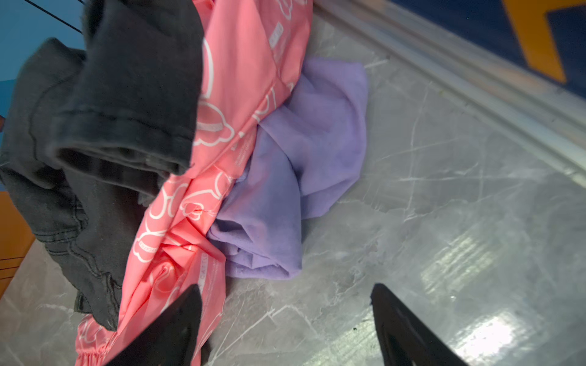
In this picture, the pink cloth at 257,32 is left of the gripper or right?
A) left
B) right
A
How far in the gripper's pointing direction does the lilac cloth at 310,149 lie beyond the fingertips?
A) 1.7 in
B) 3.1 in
B
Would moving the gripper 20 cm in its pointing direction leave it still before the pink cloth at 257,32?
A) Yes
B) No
B
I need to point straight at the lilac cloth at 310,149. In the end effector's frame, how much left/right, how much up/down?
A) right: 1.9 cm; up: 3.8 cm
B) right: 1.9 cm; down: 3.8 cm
A
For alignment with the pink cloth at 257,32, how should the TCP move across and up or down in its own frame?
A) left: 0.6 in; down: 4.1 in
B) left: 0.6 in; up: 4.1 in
B
